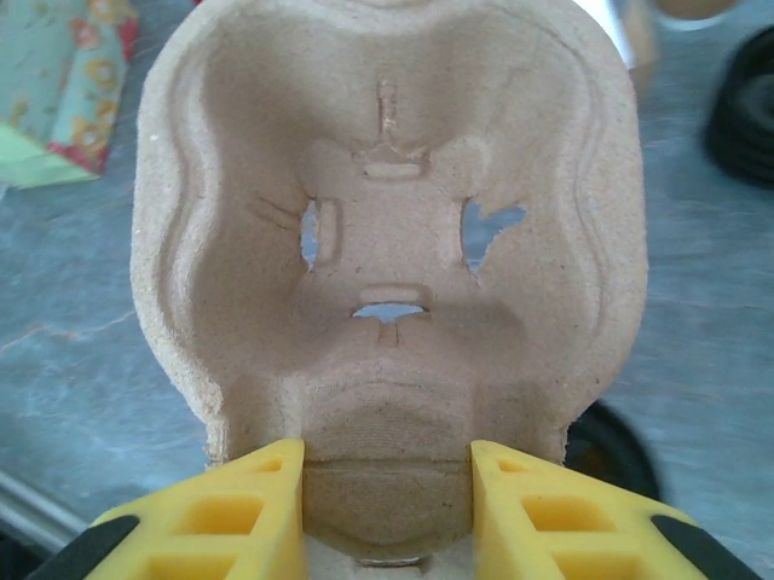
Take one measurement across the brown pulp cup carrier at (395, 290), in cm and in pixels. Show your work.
Actual size: about 10.2 cm
Endpoints: (133, 290), (646, 290)
Apparent size = 646 - 133 = 513 px
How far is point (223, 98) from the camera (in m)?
0.106
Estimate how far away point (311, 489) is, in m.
0.085
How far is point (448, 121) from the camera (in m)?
0.132
